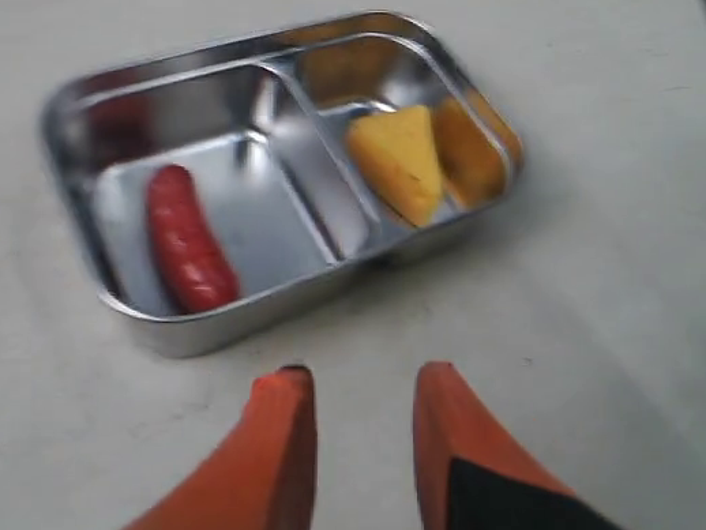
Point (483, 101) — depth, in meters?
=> Around 0.366 meters.
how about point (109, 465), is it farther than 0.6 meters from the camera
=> No.
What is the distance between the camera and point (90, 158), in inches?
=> Around 13.6 inches.
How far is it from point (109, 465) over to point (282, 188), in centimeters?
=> Around 16.7 centimeters.
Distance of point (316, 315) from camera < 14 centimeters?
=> No.
